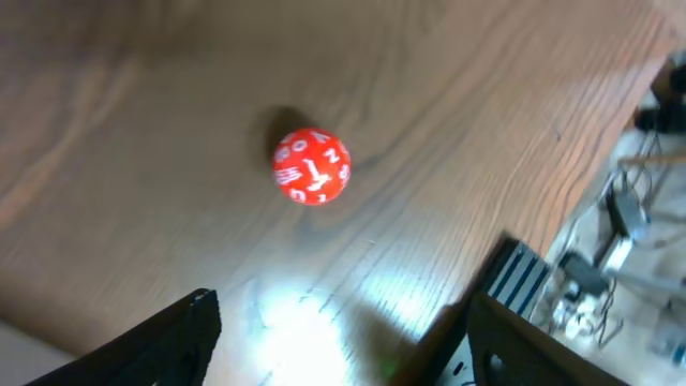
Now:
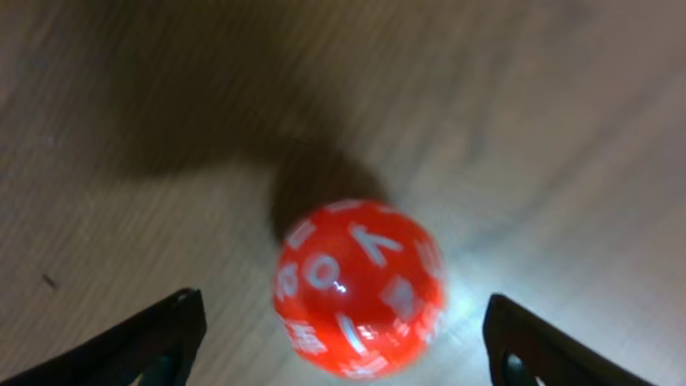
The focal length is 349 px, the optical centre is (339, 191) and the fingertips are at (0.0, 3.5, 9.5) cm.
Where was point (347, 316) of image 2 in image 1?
[310, 161]
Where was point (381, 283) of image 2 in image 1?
[323, 149]
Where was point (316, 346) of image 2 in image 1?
[296, 175]
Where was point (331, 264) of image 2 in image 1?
[303, 142]
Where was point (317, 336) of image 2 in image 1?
[297, 170]
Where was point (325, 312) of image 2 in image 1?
[300, 160]
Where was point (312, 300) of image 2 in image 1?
[295, 155]
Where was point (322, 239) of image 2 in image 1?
[298, 136]
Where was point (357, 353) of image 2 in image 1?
[314, 176]
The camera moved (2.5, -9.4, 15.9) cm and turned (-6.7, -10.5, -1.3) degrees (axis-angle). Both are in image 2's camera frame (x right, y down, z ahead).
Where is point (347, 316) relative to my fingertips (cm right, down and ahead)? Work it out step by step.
Same point in image 1: (310, 161)
Lens distortion: small
Without the rotation = (310, 161) rotated by (6.7, 10.5, 1.3) degrees = (375, 119)
Disparity in y = 119 − 316 = -197 px
Pixels from centre = 119 − 191 = -72 px
Depth = (focal length × move down − pixels from centre × move ahead) ÷ disparity = (349 × (-9.4) − (-72) × 15.9) ÷ (-197) = (-3280.6 − (-1144.8)) ÷ (-197) = -2135.8 ÷ (-197) = 10.8 cm
Right of the camera = (x − centre x) × depth ÷ focal length = (347 − 339) × 10.8 ÷ 349 = 0.2 cm
Down from the camera = (y − centre y) × depth ÷ focal length = (316 − 191) × 10.8 ÷ 349 = 3.9 cm
Offset = (right, down, depth) − fingertips = (0.2, 3.9, 10.8) − (0.0, 3.5, 9.5) = (0.2, 0.4, 1.3) cm
Between the fingers? maybe
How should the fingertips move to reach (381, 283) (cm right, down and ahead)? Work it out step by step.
Same point in image 1: (323, 149)
Lens distortion: small
Without the rotation = (323, 149) rotated by (6.7, 10.5, 1.3) degrees = (389, 107)
Disparity in y = 107 − 283 = -176 px
Pixels from centre = 107 − 191 = -84 px
Depth = (focal length × move down − pixels from centre × move ahead) ÷ disparity = (349 × (-9.4) − (-84) × 15.9) ÷ (-176) = (-3280.6 − (-1335.6)) ÷ (-176) = -1945 ÷ (-176) = 11.1 cm
Right of the camera = (x − centre x) × depth ÷ focal length = (381 − 339) × 11.1 ÷ 349 = 1.3 cm
Down from the camera = (y − centre y) × depth ÷ focal length = (283 − 191) × 11.1 ÷ 349 = 2.9 cm
Offset = (right, down, depth) − fingertips = (1.3, 2.9, 11.1) − (0.0, 3.5, 9.5) = (1.3, -0.6, 1.6) cm
Between the fingers? no
